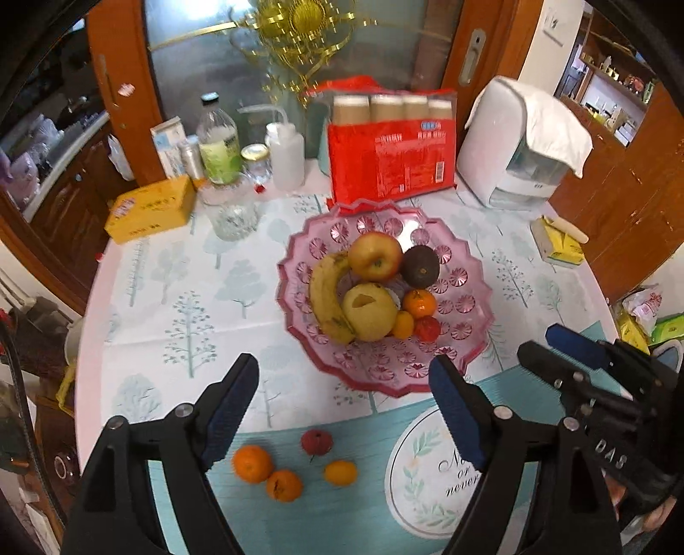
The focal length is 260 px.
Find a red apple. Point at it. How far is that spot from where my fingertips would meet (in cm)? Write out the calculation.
Where the fingertips would meet: pixel (339, 357), depth ≈ 13.1 cm
Red apple: pixel (375, 256), depth ≈ 30.1 cm
Forward = object depth − fingertip depth = 30.1 − 13.1 = 17.0 cm
Right of the fingertips ≈ 4.1 cm
Down from the fingertips ≈ -7.3 cm
Straight-line distance = √(forward² + right² + down²) = √(17.0² + 4.1² + (-7.3)²) = 18.9 cm
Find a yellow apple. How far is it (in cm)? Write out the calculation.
Location: (370, 312)
Edge pixels: (358, 284), (387, 335)
Apparent span = √((387 − 358)² + (335 − 284)²) = 59 px
True span ≈ 7.0 cm
Depth = focal length × true span / apparent span = 260 × 7.0 / 59 = 30.8 cm
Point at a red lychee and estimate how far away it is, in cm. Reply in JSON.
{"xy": [316, 442], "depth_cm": 24.7}
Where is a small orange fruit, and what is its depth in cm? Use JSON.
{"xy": [341, 473], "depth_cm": 23.3}
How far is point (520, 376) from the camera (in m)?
0.327
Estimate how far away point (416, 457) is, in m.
0.268
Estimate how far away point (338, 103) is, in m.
0.322
